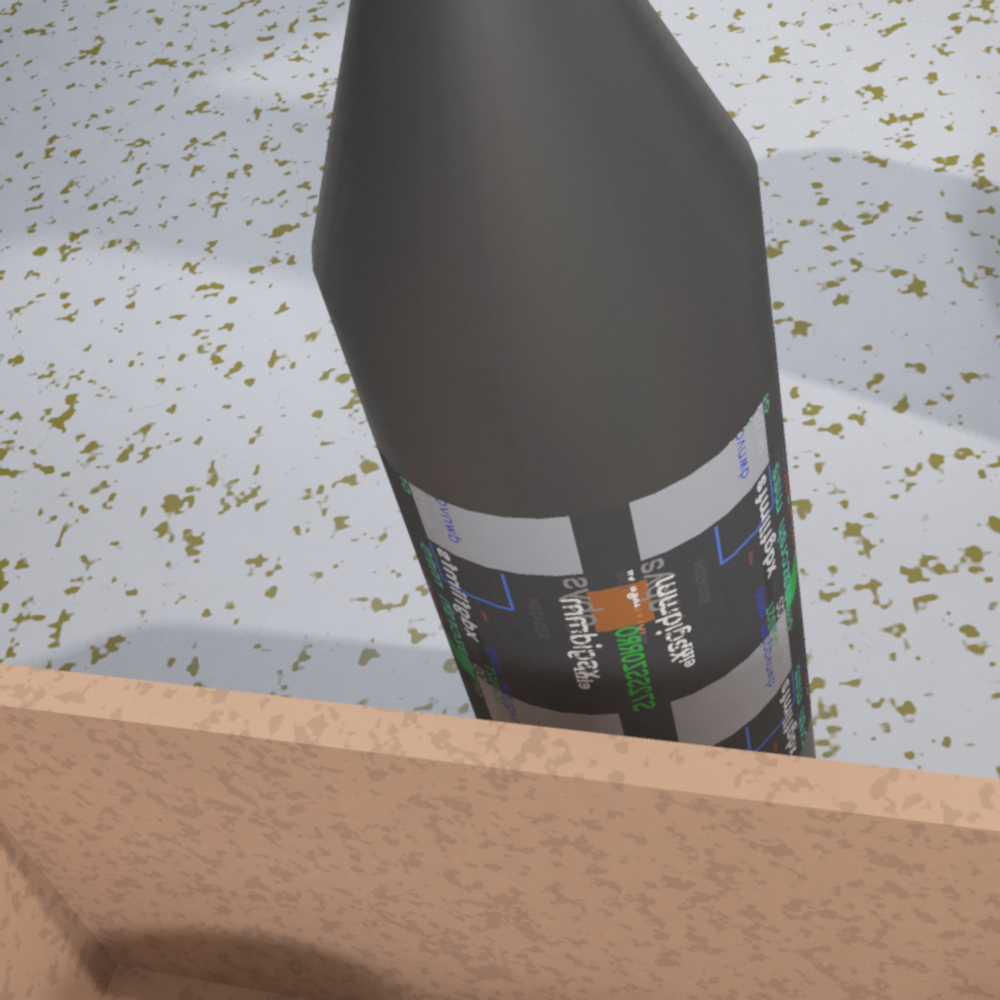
Out of the spot at (702,847) and the spot at (470,963), which one is the farther away? the spot at (470,963)
What depth does the camera see the spot at (714,856) at? 27.6 centimeters
If I drew a straight line from the spot at (856,230) to the spot at (470,963), how long would it be? 29.7 centimeters
Compute the norm of the vector from the spot at (409,445) to the spot at (754,548). 6.9 centimeters
How far off is the spot at (856,230) from whoever took this picture? 53.2 centimeters
More than 10 centimeters between the camera and the spot at (580,425)? Write 1 for yes and 0 for no. 1
Is the spot at (409,445) less than 10 centimeters from the camera? Write 1 for yes and 0 for no. 0
Estimate the true distance between the spot at (580,425) and the spot at (714,856). 8.1 centimeters
